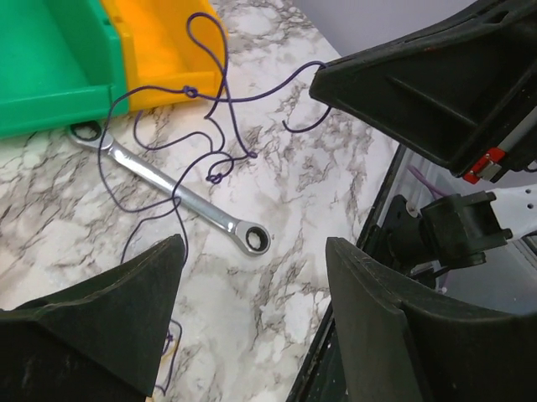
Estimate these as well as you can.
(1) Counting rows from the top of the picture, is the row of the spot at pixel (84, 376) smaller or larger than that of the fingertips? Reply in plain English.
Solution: The row number is larger for the spot at pixel (84, 376).
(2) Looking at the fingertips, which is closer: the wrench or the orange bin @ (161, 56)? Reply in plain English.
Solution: The wrench sits closer.
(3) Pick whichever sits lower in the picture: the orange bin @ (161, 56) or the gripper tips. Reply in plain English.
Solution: In the picture, the gripper tips appear lower than the orange bin @ (161, 56).
